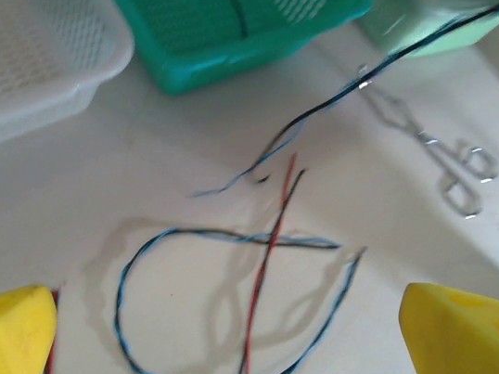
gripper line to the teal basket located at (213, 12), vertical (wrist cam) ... 5 centimetres up.
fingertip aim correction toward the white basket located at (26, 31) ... 21 centimetres to the left and 4 centimetres up.
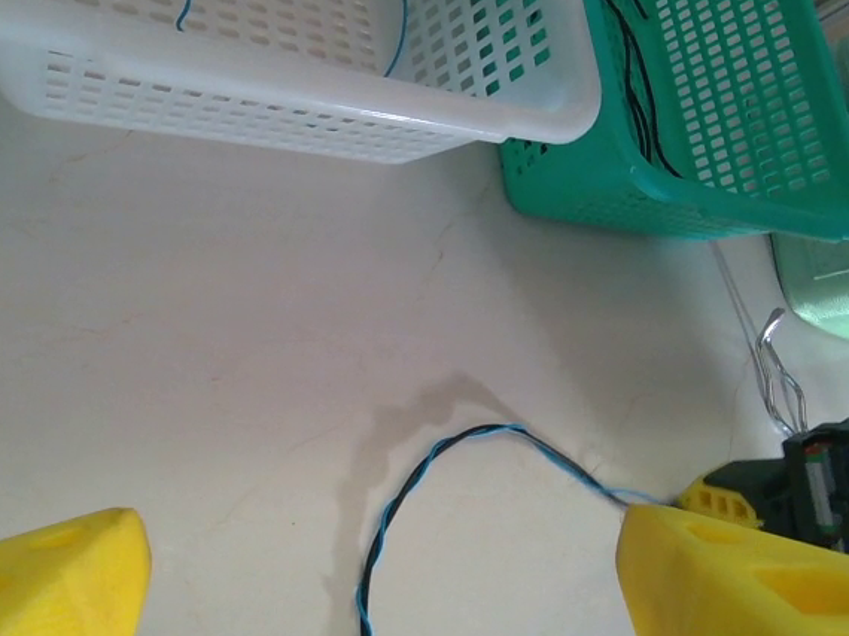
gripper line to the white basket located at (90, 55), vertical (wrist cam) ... 7 centimetres up.
